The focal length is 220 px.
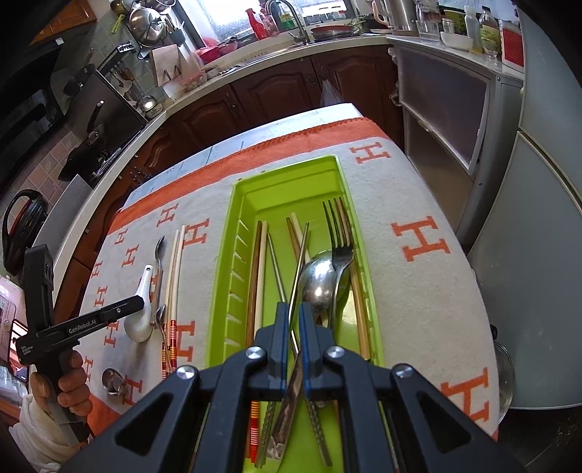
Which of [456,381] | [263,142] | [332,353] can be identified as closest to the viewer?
[332,353]

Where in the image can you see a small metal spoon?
[111, 380]

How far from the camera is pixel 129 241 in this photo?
370 millimetres

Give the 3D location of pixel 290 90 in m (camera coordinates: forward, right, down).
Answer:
(0.800, -0.006, -0.708)

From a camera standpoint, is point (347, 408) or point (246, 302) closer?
point (347, 408)

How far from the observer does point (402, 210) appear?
20.6 cm

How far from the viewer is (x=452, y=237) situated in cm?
17.7

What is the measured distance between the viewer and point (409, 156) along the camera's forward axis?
96.0 centimetres

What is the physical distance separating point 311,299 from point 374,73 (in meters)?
1.04

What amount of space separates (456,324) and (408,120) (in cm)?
103.4

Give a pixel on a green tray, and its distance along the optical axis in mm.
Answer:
(284,182), 241 mm

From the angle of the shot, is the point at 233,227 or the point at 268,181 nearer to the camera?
the point at 233,227

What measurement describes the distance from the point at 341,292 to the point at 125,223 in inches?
20.66

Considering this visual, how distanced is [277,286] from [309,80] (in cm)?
95.3

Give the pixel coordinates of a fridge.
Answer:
(546, 182)

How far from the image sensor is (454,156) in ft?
1.62

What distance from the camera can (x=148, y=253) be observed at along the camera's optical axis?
0.32 m

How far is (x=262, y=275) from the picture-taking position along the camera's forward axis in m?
0.21

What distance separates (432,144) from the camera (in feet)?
2.22

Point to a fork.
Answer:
[340, 244]

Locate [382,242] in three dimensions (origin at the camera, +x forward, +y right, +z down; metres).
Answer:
(0.195, 0.084, -0.008)
